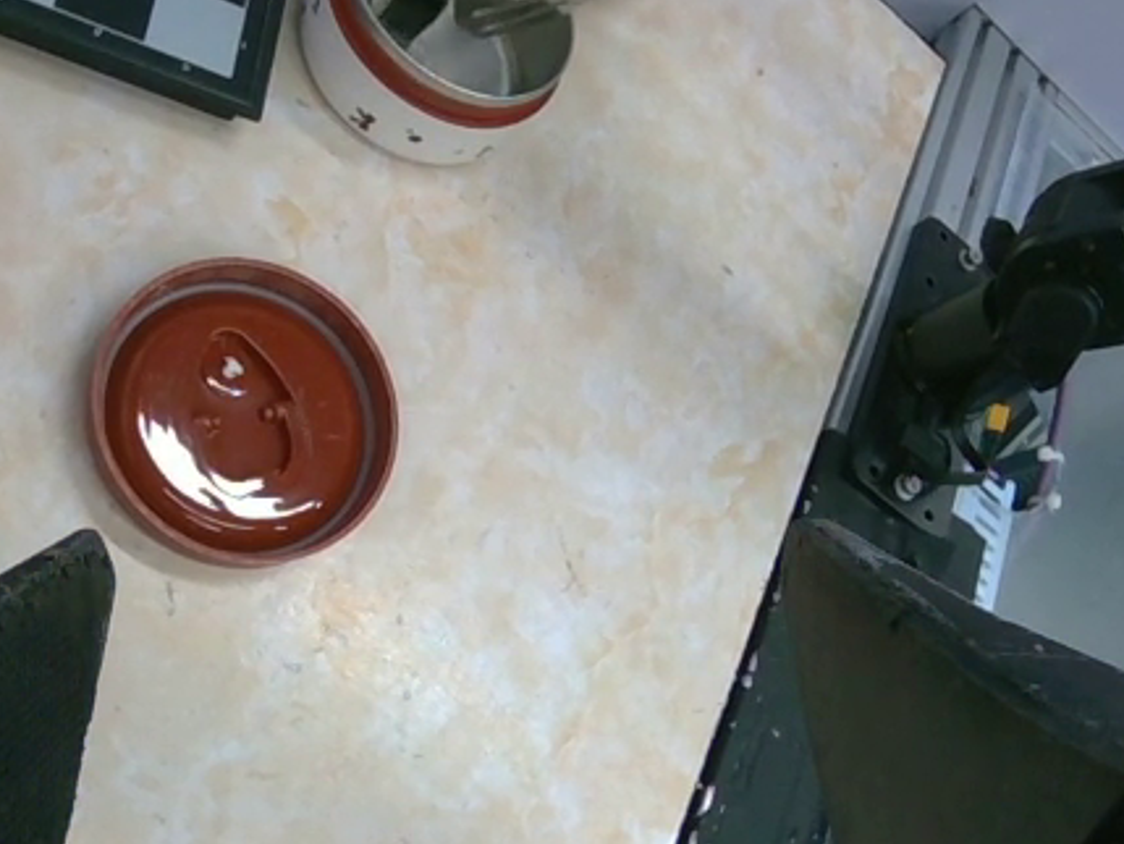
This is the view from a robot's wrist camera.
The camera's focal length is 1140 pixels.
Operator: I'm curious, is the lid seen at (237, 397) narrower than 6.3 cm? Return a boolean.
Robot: False
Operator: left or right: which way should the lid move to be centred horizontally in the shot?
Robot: right
